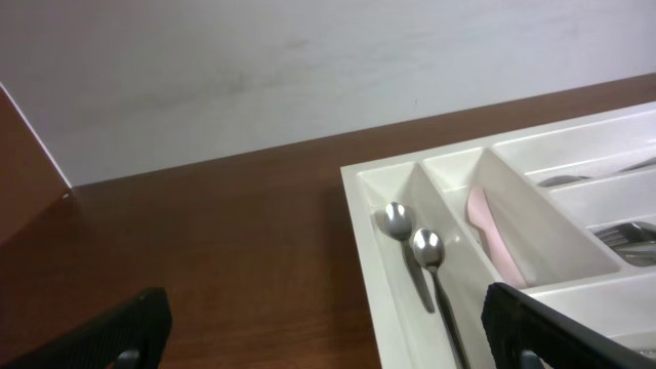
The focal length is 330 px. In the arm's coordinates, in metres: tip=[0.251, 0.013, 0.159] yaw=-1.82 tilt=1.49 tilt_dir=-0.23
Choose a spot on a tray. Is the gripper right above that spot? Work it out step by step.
Tray: at (581, 280)
Going straight down, the gripper lands: below the image
Error right in the image ≈ 0.151 m
Error up in the image ≈ 0.093 m
Image right, in the arm's axes = (cos(yaw), sin(yaw)) = (cos(-1.82), sin(-1.82)) = (-0.247, -0.969)
Image up, in the arm's axes = (-sin(yaw), cos(yaw)) = (0.969, -0.247)
Move = error right × image right + error up × image up = 0.151 × (-0.247, -0.969) + 0.093 × (0.969, -0.247) = (0.053, -0.169) m
New position = tip + move = (0.251, 0.013) + (0.053, -0.169) = (0.304, -0.156) m
Distance to move = √(0.053² + (-0.169)²) = 0.177 m
Lined up (within 0.02 m)? 0.177 ≥ 0.02, so no
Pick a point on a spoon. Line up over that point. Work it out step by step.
Spoon: at (426, 242)
Going straight down, the gripper lands: below the image
Error right in the image ≈ 0.066 m
Error up in the image ≈ 0.175 m
Image right, in the arm's axes = (cos(yaw), sin(yaw)) = (cos(-1.82), sin(-1.82)) = (-0.247, -0.969)
Image up, in the arm's axes = (-sin(yaw), cos(yaw)) = (0.969, -0.247)
Move = error right × image right + error up × image up = 0.066 × (-0.247, -0.969) + 0.175 × (0.969, -0.247) = (0.153, -0.107) m
New position = tip + move = (0.251, 0.013) + (0.153, -0.107) = (0.404, -0.094) m
Distance to move = √(0.153² + (-0.107)²) = 0.187 m
Lined up before the move (within 0.02 m)? 0.187 ≥ 0.02, so no
